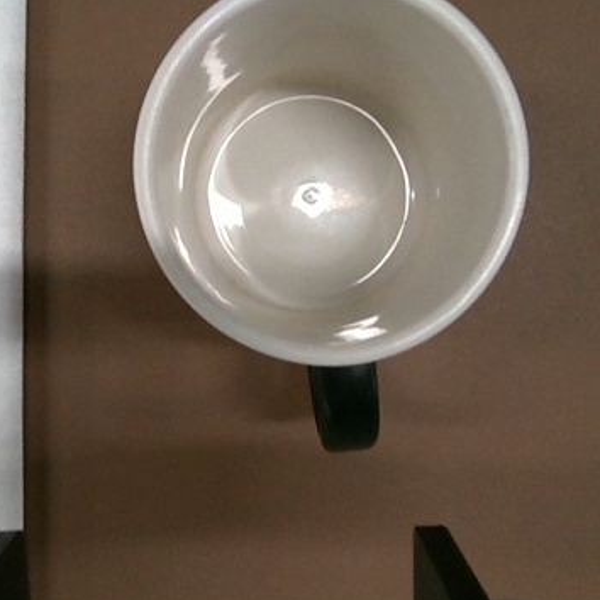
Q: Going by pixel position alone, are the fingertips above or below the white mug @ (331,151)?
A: below
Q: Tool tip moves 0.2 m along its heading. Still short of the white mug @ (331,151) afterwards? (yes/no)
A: no
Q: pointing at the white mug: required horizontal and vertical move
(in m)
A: right: 0.035 m, then up: 0.104 m
